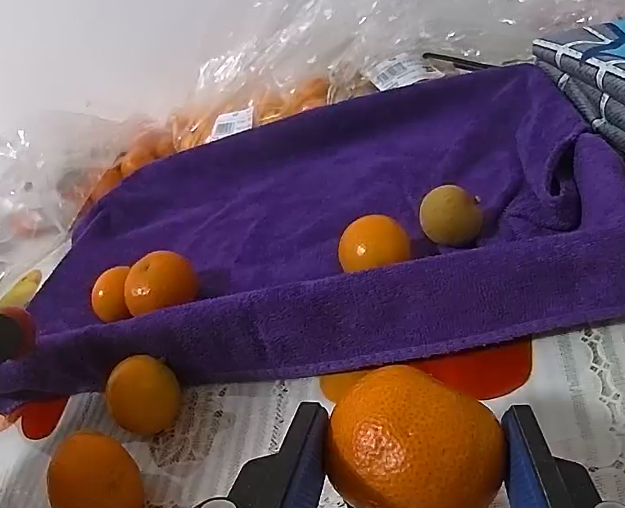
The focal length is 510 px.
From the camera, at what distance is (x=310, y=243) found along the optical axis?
0.903 ft

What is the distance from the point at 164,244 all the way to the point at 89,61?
0.359 meters

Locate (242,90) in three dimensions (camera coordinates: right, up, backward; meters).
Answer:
(-0.072, 0.158, -0.473)

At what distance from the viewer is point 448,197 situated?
0.702 ft

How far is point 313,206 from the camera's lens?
310 mm

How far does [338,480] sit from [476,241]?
0.146 metres

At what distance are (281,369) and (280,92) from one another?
0.304 m

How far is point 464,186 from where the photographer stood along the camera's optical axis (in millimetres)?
261

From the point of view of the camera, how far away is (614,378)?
0.142 m

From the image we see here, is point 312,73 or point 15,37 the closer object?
point 312,73

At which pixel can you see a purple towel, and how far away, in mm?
[324,189], 324 mm

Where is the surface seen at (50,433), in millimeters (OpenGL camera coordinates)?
(-152, -95, -244)

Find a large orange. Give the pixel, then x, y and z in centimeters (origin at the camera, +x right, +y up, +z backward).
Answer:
(416,456), at (2.0, -4.1, -9.5)

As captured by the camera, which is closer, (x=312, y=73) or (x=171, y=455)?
(x=171, y=455)

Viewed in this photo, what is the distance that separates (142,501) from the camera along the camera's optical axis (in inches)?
6.89

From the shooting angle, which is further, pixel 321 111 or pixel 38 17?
pixel 38 17

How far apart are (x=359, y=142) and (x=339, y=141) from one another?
15 mm

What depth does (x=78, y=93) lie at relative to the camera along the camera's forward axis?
58.1 cm

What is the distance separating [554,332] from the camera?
168mm
